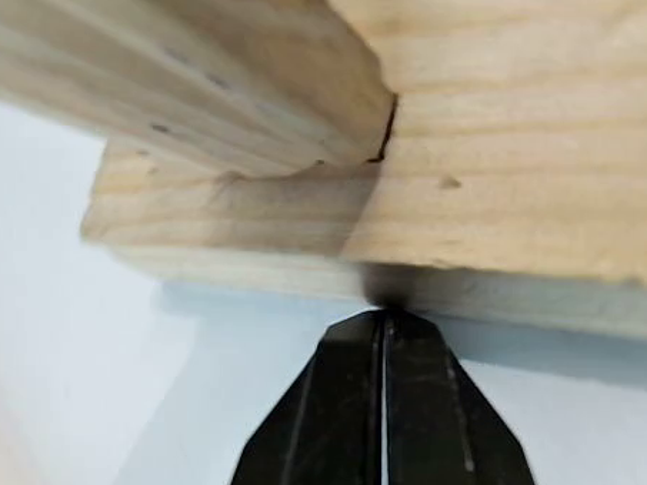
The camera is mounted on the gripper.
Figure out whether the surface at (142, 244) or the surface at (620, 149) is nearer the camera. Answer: Should be the surface at (620, 149).
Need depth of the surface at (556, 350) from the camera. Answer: 7.9 cm or so.
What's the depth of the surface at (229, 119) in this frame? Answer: It's roughly 6.6 cm from the lens.
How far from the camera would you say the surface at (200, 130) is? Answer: About 7.0 cm.
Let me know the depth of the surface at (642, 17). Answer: Approximately 6.5 cm.
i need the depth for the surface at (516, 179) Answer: It's 6.3 cm away.
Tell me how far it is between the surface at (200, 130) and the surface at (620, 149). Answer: ~6.2 cm
